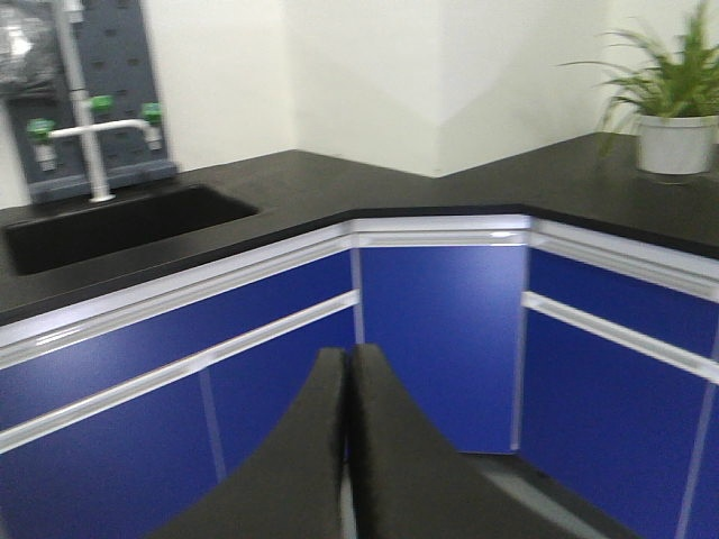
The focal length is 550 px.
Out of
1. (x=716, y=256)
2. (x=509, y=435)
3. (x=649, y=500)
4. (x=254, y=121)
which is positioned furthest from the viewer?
(x=254, y=121)

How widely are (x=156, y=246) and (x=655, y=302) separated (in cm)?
92.6

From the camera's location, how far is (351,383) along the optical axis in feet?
0.339

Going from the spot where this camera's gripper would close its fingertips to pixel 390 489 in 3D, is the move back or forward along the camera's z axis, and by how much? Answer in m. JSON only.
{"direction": "back", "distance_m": 0.053}

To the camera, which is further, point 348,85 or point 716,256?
point 348,85

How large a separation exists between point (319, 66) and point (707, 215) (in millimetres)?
1078

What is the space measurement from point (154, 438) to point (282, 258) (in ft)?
1.461

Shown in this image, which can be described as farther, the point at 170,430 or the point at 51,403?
the point at 170,430

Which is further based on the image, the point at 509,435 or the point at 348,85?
the point at 348,85

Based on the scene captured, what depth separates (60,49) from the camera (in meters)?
1.399

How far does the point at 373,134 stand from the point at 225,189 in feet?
1.423

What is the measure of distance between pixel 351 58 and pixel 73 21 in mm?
714

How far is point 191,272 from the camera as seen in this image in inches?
41.78

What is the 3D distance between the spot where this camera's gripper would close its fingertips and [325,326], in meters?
1.067

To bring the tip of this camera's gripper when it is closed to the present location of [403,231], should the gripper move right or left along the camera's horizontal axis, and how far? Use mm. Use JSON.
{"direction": "right", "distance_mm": 121}

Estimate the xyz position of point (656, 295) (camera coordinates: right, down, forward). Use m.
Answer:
(0.530, 0.087, 0.951)

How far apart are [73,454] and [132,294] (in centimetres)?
31.3

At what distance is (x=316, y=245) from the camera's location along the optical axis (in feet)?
3.662

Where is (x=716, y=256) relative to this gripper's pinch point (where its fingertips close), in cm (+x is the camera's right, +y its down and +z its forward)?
(56.8, -1.2, 73.5)

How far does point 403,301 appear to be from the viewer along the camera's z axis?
4.005 feet

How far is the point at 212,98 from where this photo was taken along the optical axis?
1.748 metres

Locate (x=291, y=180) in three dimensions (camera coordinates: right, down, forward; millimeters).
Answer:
(-142, -169, 1443)

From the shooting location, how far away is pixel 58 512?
3.386ft

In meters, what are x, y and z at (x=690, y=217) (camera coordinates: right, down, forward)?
(0.607, -0.049, 0.983)

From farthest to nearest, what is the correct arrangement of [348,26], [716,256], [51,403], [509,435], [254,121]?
[254,121]
[348,26]
[509,435]
[51,403]
[716,256]

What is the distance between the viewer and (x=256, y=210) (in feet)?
4.011

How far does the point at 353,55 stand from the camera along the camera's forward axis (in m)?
1.519
